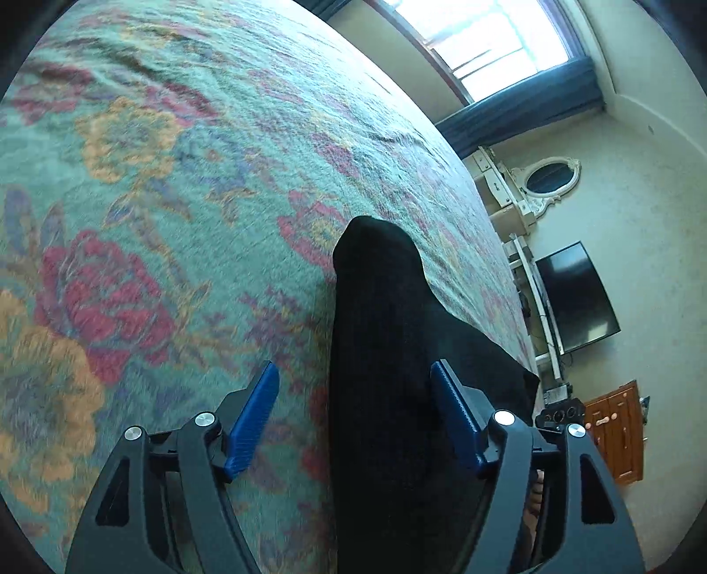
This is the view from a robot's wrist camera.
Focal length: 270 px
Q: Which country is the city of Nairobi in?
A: Nairobi is in Kenya.
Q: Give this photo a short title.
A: Gripper Over a Bedroom Scene
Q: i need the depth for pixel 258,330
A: Around 5.1 inches.
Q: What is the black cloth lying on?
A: The black cloth is lying on a floral bedspread.
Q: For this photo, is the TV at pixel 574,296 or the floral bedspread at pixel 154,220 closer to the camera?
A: The floral bedspread.
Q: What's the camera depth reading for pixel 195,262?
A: Around 4.6 inches.
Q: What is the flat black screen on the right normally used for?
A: Watching shows and films
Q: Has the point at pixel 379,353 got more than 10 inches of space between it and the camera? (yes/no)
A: No.
